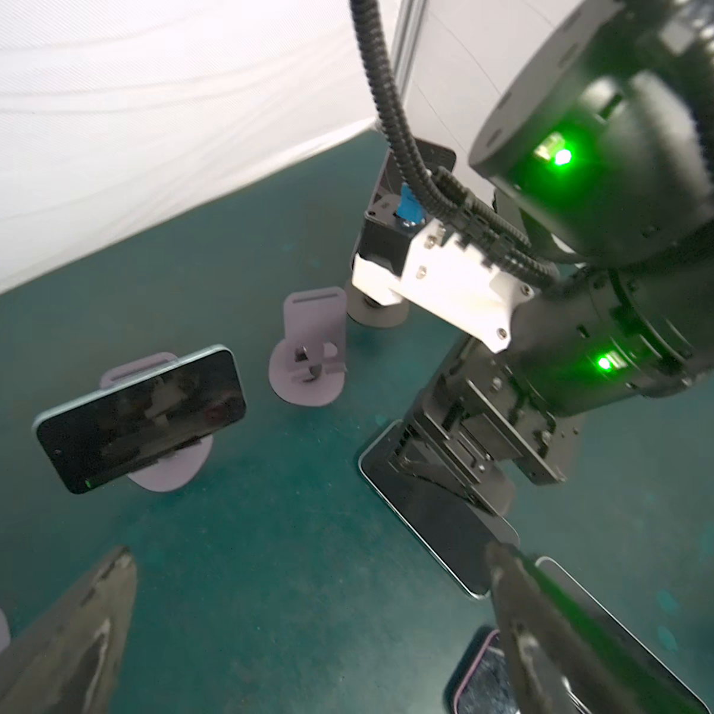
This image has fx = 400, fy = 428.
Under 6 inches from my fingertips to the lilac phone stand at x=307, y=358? nope
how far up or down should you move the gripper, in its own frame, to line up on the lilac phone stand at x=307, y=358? down by 3.9 inches
